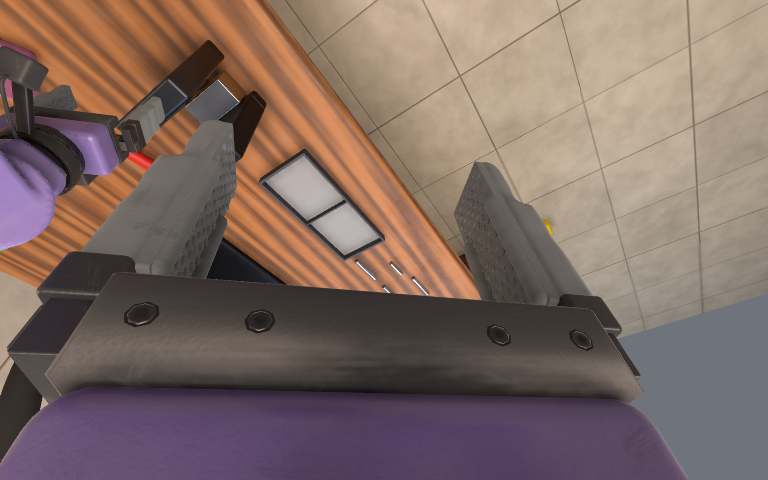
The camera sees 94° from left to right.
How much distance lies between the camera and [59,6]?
2.073 feet

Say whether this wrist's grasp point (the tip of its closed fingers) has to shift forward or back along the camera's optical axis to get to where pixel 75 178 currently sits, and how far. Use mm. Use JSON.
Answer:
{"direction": "forward", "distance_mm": 208}

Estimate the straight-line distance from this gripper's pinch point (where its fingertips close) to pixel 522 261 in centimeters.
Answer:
7.7

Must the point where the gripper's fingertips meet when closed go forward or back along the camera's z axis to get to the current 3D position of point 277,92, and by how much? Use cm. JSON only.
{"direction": "forward", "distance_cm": 59.7}

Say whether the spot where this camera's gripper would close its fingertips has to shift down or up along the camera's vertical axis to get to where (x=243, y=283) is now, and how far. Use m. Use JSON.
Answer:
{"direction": "down", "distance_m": 0.036}

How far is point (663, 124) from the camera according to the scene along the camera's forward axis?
1.64 metres

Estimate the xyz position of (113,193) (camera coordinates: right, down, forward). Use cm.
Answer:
(-67.6, -11.6, 90.3)

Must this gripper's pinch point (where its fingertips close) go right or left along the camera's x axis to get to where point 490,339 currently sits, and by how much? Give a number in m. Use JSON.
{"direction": "right", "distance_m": 0.031}

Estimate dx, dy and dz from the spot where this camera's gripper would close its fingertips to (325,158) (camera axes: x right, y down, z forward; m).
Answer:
(-0.127, -0.166, 0.707)

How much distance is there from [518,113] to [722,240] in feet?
5.47

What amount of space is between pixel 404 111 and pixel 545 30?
23.66 inches

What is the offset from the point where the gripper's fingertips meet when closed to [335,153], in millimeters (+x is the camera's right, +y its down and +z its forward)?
(-102, -176, 699)

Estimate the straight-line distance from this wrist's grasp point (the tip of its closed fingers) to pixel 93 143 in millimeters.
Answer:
358

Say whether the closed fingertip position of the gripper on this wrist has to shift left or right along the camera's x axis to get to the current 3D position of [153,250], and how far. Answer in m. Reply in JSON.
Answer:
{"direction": "left", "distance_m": 0.039}

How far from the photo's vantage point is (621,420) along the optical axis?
59 millimetres

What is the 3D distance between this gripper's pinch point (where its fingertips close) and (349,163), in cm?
73.9

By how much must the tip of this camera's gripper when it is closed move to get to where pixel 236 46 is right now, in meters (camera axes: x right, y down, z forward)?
(-0.268, -0.339, 0.535)

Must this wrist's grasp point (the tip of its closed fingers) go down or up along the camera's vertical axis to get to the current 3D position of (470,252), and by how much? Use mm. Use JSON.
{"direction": "down", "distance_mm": 33}

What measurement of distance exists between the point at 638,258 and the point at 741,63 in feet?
3.81

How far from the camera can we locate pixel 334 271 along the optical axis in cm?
113.4
